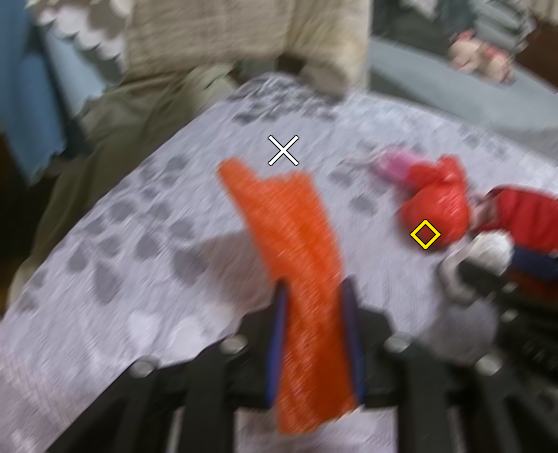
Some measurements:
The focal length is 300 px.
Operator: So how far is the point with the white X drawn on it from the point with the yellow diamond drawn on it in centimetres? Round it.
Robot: 16 centimeters
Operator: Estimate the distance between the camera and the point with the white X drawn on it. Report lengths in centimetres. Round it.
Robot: 29 centimeters
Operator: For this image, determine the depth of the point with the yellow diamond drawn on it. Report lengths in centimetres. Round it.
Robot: 20 centimeters
